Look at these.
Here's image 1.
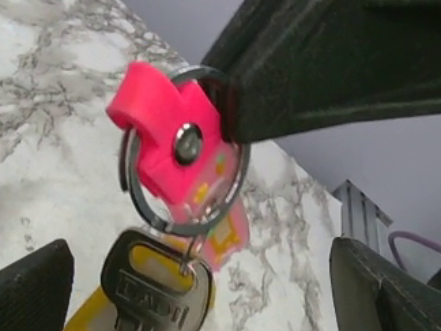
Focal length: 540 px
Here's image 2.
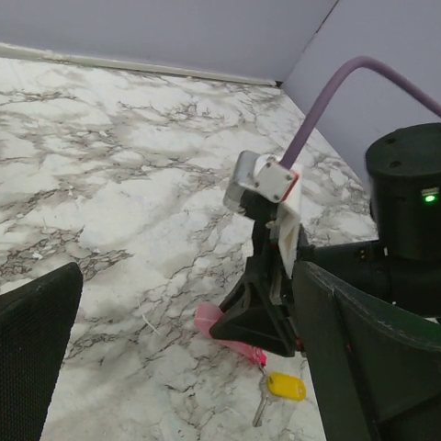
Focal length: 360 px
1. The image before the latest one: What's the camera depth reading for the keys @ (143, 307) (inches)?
4.7 inches
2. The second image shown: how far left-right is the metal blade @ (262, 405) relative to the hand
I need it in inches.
2.4 inches to the right
